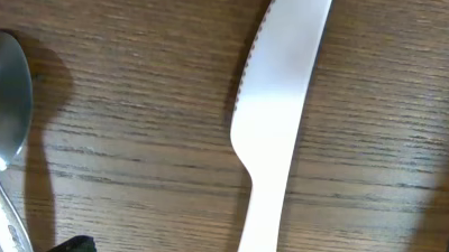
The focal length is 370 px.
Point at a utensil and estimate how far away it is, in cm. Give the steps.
Location: (284, 49)
Edge pixels: (232, 118), (297, 132)
Size in the image = sqrt((297 - 232)^2 + (132 - 118)^2) = 66 px
Actual size: about 2.2 cm
Distance from the camera = focal length * actual size / size in the image = 370 * 2.2 / 66 = 12.3 cm
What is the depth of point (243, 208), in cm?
14.1
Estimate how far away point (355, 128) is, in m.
0.13
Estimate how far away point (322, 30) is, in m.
0.11
